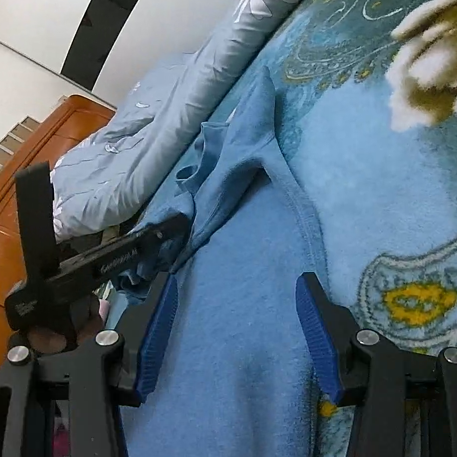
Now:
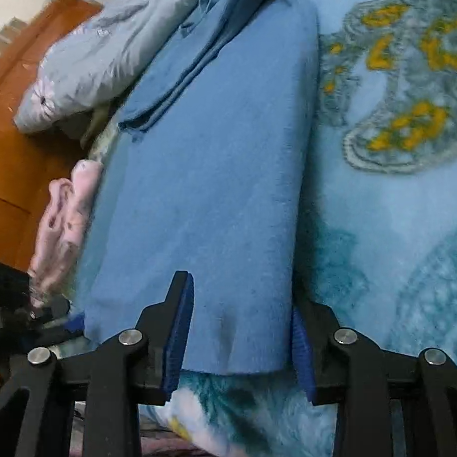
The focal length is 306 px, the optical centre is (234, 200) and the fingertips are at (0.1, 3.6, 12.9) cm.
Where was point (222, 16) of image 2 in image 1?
[212, 194]
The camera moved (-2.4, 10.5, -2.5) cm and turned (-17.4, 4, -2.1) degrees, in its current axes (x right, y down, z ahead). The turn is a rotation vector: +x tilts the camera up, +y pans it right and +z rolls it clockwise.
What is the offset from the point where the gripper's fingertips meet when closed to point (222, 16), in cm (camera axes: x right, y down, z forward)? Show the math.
Same point in image 1: (212, 194)
Lens distortion: too large to triangulate
Estimated depth ~ 26.8 cm
Right of the camera ~ -1.2 cm
Down from the camera ~ -18.6 cm
Offset = (right, down, depth) - fingertips = (-1.2, -18.6, 26.8) - (0.1, 3.6, 12.9) = (-1.3, -22.2, 13.9) cm
Is that point where the fingertips would close? no
